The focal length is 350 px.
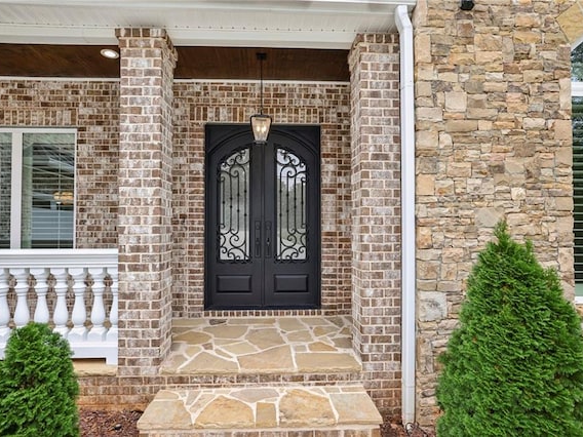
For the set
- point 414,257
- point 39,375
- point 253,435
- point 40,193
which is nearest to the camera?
point 39,375

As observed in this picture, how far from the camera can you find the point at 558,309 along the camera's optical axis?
2.16 m

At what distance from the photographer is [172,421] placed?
251 cm

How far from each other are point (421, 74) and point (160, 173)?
240 cm

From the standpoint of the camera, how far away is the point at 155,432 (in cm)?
247

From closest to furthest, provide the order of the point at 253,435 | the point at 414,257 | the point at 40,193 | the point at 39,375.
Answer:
the point at 39,375 < the point at 253,435 < the point at 414,257 < the point at 40,193

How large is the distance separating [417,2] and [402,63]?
19.3 inches

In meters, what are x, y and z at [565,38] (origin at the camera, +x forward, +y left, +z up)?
(3.10, -2.37, 1.57)

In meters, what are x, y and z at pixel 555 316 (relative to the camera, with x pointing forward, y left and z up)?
(2.16, -1.60, -0.59)

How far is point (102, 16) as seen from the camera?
2919mm

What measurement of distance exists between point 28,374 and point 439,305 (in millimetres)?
2965

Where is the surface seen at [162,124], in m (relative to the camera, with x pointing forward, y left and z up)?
(3.07, 1.16, 0.84)

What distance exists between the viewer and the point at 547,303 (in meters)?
2.17

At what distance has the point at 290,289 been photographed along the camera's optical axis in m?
4.69

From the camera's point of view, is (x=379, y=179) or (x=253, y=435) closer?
(x=253, y=435)

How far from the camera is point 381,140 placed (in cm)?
313

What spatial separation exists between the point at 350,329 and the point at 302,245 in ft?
4.12

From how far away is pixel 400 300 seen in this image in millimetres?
3128

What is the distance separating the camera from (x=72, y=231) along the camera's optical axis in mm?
4408

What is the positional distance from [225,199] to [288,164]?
0.98 metres

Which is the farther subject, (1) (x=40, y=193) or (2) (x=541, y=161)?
(1) (x=40, y=193)

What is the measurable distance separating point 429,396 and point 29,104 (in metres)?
5.51

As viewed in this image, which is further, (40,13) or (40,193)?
(40,193)
